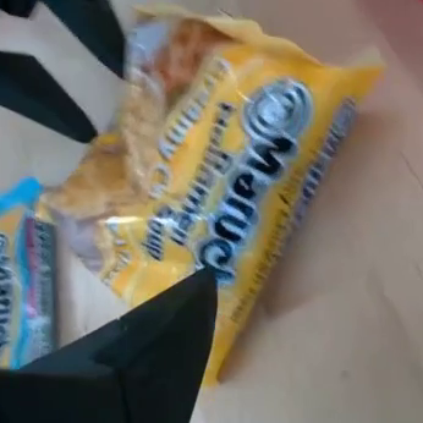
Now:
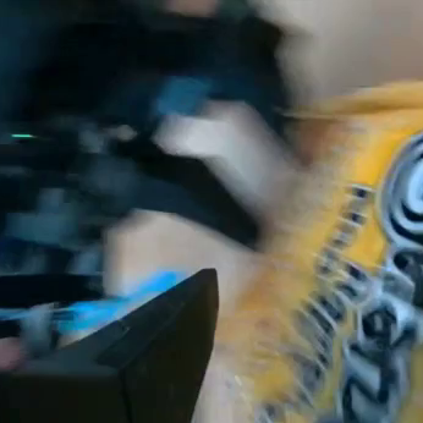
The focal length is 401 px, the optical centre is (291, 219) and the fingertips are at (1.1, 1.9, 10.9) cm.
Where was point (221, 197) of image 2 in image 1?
[59, 95]
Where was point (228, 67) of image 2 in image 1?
out of view
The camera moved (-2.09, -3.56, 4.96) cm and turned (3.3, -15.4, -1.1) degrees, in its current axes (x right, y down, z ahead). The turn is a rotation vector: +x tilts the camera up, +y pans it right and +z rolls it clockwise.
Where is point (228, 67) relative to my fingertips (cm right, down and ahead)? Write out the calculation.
In image 1: out of view, so can't triangulate
Estimated depth ≈ 14.7 cm
Right of the camera = (x - centre x) · depth / focal length = (228 - 291) · 14.7 / 401 = -2.3 cm
Down from the camera = (y - centre y) · depth / focal length = (67 - 219) · 14.7 / 401 = -5.6 cm
Offset = (right, down, depth) - fingertips = (-2.3, -5.6, 14.7) - (1.1, 1.9, 10.9) = (-3.4, -7.5, 3.8) cm
Between the fingers? no
